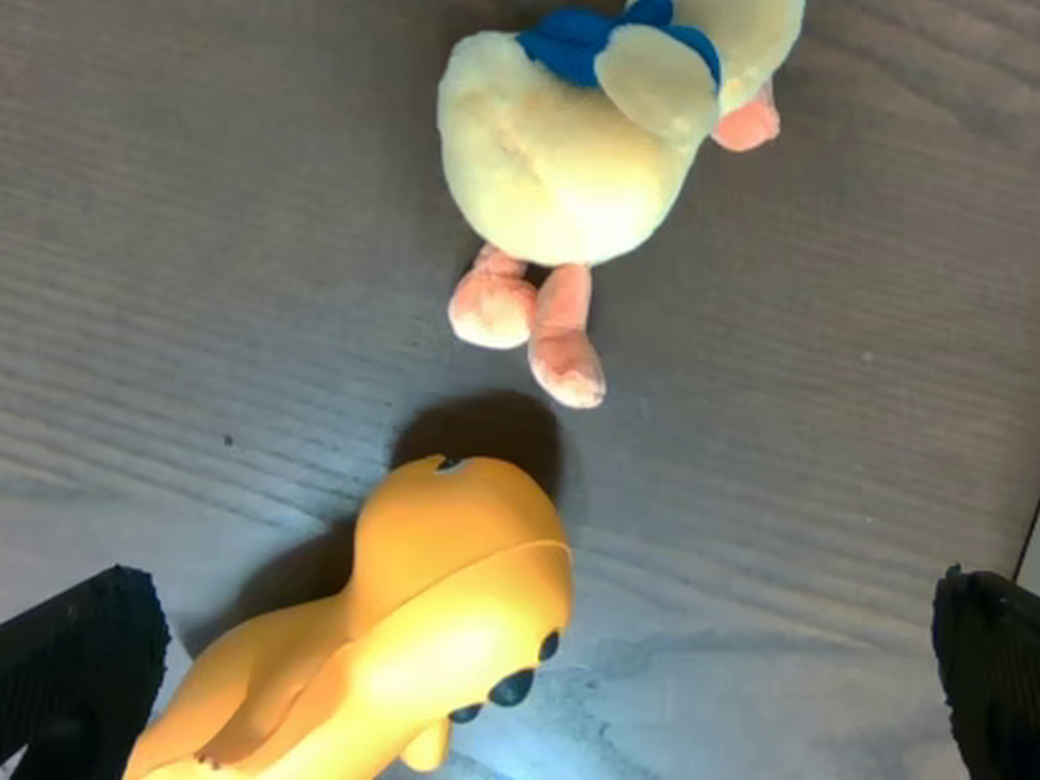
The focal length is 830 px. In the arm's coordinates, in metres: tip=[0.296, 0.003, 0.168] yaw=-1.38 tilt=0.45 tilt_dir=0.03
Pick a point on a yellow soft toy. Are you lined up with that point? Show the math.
Yellow soft toy: pixel (590, 100)
Going straight down, the gripper lands at: (496, 417)
Error right in the picture ≈ 0.021 m
Error up in the picture ≈ 0.088 m
Picture right, in the arm's axes = (cos(yaw), sin(yaw)) = (cos(-1.38), sin(-1.38)) = (0.190, -0.982)
Picture up, in the arm's axes = (-sin(yaw), cos(yaw)) = (0.982, 0.190)
Move = error right × picture right + error up × picture up = 0.021 × (0.190, -0.982) + 0.088 × (0.982, 0.190) = (0.090, -0.004) m
Target = tip + move = (0.296, 0.003) + (0.090, -0.004) = (0.386, -0.001) m
Distance to move = √(0.090² + (-0.004)²) = 0.090 m
Lined up (within 0.02 m)? 0.090 ≥ 0.02, so no
